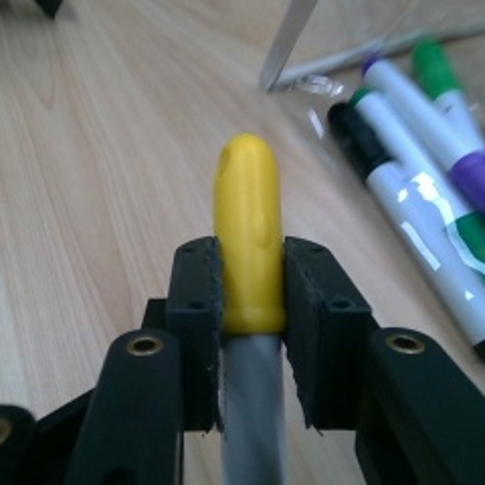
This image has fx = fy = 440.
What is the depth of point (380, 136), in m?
0.20
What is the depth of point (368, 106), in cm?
20.9
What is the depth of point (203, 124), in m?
0.23
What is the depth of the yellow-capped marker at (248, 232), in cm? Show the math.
Physical size ≈ 1.6 cm
Edge pixels: (215, 234), (281, 232)
Size in pixels = √((281 - 215)² + (234 - 232)²) = 66 px
Distance from the camera = focal length · physical size / size in pixels = 440 · 1.6 / 66 = 10.7 cm
